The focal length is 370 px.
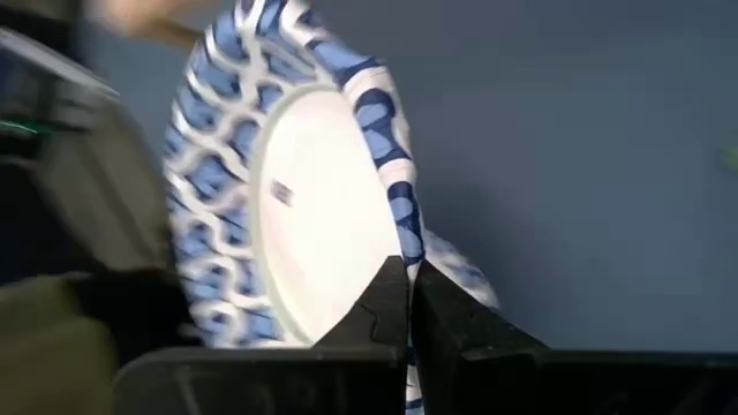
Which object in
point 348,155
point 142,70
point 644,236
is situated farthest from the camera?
point 142,70

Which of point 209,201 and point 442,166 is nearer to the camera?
point 209,201

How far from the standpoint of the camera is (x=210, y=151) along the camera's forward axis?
199 mm

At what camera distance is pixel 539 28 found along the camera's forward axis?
26.7cm

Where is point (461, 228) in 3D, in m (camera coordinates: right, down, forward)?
(0.075, 0.016, 0.312)

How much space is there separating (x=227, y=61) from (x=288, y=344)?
0.460 feet

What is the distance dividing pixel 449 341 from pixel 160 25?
0.895 feet

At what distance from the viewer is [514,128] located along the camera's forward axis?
0.282 metres

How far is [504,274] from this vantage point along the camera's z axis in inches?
11.64

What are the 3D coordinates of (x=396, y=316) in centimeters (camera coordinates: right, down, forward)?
(0.5, 2.0, 7.0)

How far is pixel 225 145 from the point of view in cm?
19.7

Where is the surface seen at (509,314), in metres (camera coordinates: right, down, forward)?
(0.109, 0.083, 0.295)

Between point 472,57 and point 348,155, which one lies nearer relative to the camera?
point 348,155

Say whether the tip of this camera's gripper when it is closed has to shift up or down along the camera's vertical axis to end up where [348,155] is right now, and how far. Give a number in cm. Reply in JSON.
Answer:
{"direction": "up", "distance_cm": 4.1}

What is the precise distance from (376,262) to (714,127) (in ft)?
0.741

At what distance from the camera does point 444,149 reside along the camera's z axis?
12.34 inches

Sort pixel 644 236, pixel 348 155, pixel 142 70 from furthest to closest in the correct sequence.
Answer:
pixel 142 70
pixel 644 236
pixel 348 155

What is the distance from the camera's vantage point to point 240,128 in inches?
7.50

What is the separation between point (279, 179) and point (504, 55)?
7.89 inches

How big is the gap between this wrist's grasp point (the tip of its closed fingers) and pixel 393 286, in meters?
0.025

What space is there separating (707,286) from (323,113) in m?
0.255

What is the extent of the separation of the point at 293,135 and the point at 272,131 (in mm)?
15

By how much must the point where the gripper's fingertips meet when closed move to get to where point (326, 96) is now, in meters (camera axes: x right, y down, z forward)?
(-0.029, -0.067, 0.050)

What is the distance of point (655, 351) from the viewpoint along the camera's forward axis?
24.7 cm

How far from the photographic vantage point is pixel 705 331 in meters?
0.232

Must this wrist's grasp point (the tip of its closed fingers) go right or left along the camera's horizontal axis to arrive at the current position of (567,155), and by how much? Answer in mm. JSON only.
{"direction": "right", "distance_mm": 129}
